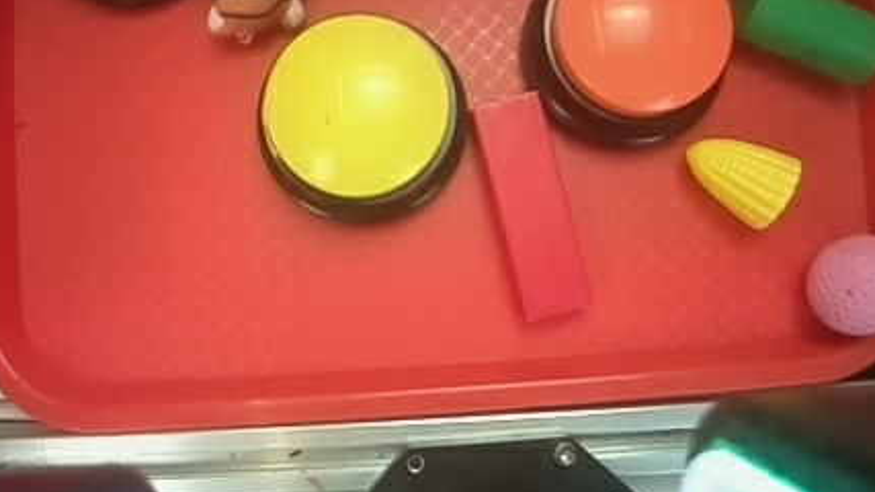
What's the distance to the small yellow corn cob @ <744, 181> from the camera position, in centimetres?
approx. 26.9 centimetres

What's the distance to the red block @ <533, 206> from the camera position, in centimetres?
approx. 28.0 centimetres

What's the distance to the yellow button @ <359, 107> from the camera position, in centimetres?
approx. 25.6 centimetres

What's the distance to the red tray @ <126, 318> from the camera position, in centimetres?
approx. 29.0 centimetres

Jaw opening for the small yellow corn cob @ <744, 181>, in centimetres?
approx. 2.8 centimetres

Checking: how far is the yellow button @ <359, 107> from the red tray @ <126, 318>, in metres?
approx. 0.139 metres

